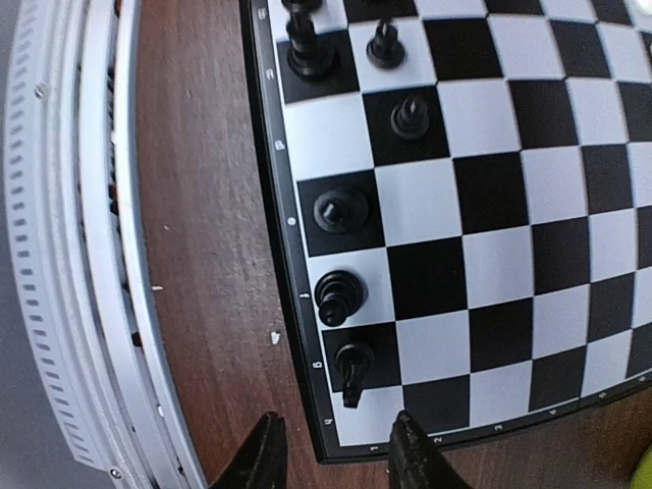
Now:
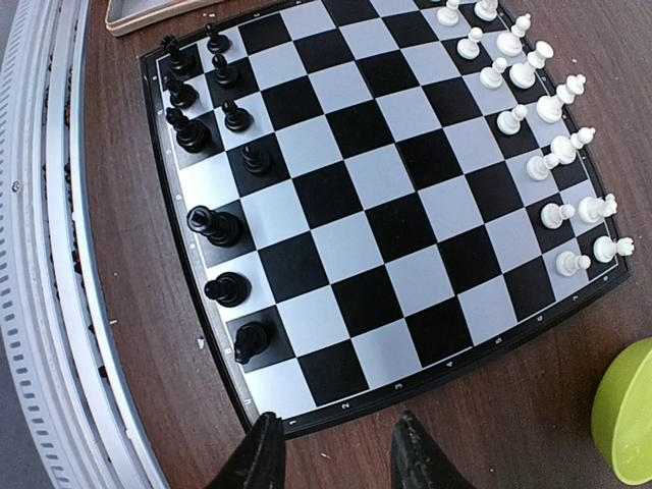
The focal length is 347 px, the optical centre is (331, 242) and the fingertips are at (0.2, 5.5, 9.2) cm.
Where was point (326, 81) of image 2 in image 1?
[511, 34]
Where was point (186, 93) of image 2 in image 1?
out of view
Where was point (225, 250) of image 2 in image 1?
[342, 238]
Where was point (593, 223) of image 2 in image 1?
out of view
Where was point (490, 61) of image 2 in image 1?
out of view
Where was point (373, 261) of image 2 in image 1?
[522, 290]
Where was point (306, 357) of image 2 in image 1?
[413, 386]
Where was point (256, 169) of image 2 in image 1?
[407, 134]
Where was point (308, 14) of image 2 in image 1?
out of view
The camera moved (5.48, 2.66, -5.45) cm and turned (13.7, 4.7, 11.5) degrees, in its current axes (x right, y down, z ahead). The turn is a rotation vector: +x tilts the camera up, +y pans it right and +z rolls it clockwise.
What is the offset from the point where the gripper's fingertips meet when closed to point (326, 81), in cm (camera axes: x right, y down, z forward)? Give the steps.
In image 1: (511, 34)
Lens distortion: too large to triangulate
Depth by eye ≈ 20.0 cm
Right of the camera ≈ -0.3 cm
Down from the camera ≈ -10.0 cm
From the fingertips = (right, down, depth) - fingertips = (-0.3, -10.0, 20.0) - (0.2, 5.5, 9.2) = (-0.5, -15.5, 10.8) cm
Would closing now pinch that exact spot? no
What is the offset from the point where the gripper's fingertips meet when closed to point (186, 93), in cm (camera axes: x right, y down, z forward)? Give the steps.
In image 1: out of view, so can't triangulate
Depth by eye ≈ 19.3 cm
Right of the camera ≈ -9.2 cm
Down from the camera ≈ -9.4 cm
From the fingertips = (right, down, depth) - fingertips = (-9.2, -9.4, 19.3) - (0.2, 5.5, 9.2) = (-9.4, -14.9, 10.1) cm
Would closing now pinch that exact spot? no
